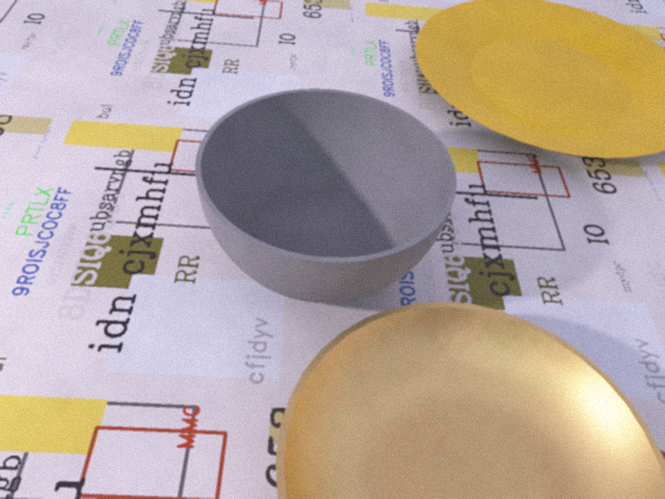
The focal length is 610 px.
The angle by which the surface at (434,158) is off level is 86°.
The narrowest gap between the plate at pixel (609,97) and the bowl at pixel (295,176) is 88 mm.
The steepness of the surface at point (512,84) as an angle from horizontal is 0°.
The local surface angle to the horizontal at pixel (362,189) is 53°.
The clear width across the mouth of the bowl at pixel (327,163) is 119 mm.
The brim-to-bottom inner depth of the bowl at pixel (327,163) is 56 mm.
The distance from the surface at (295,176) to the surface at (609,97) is 260 mm.
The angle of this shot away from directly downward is 42°.
